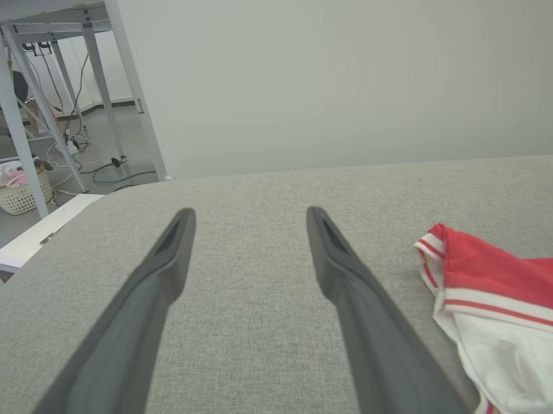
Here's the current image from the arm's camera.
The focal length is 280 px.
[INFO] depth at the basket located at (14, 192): 41 in
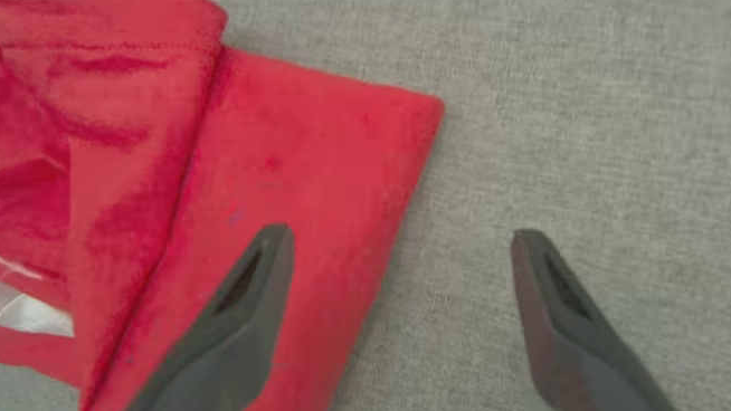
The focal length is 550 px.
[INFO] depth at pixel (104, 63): 7 in
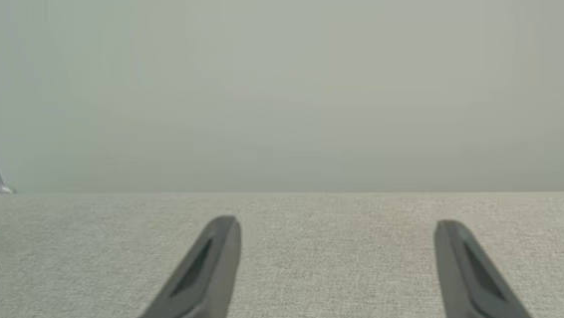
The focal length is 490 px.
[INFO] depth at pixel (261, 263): 14 in
